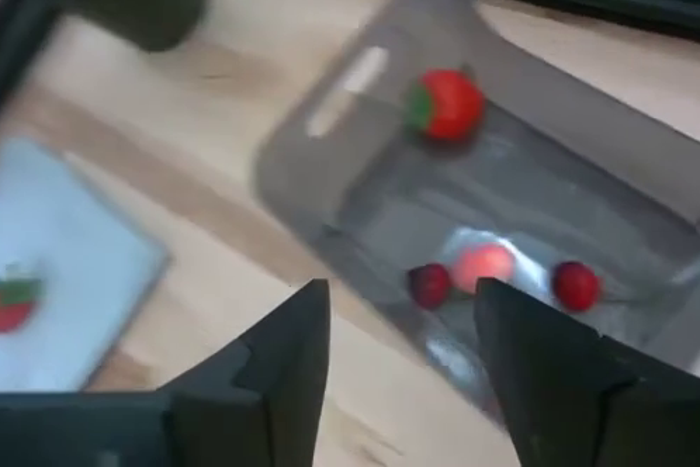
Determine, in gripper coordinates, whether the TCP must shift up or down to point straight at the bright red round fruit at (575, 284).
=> It's down in the gripper's frame.
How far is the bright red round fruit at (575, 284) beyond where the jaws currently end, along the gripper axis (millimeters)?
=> 90 mm along the approach axis.
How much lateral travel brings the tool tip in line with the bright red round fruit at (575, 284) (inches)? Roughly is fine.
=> That's 4 in to the right.
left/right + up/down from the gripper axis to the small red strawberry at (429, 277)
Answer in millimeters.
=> It's 27 mm to the right and 62 mm down.
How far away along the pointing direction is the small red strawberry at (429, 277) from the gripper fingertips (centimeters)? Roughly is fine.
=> It's 12 cm.
